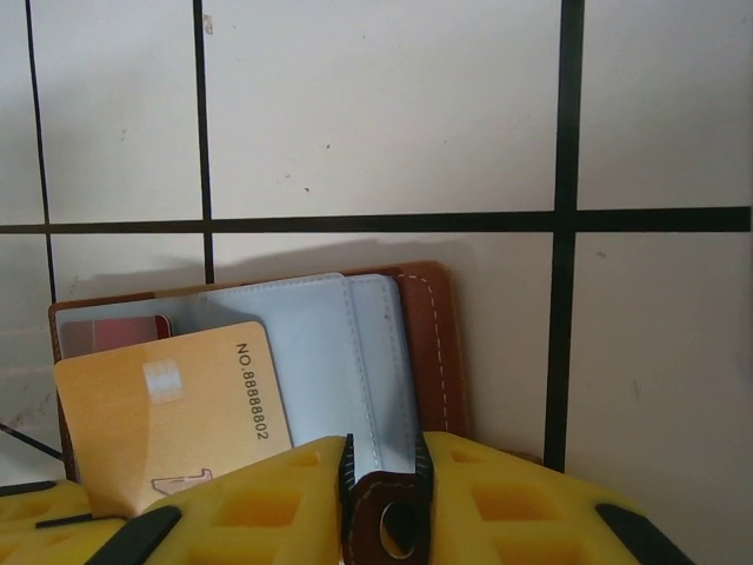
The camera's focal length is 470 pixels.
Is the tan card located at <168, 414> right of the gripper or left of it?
left
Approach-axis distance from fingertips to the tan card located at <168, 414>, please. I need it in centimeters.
2.1
